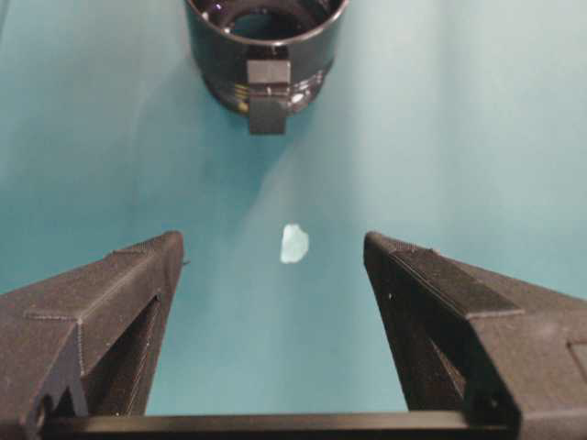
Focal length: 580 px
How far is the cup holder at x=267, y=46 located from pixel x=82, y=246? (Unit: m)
around 0.122m
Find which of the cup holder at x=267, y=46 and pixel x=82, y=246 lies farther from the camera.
pixel x=82, y=246
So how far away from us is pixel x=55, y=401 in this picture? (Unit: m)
around 0.087m
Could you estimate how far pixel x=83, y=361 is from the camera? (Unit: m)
around 0.096m
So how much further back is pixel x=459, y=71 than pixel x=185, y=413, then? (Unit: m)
around 0.061m
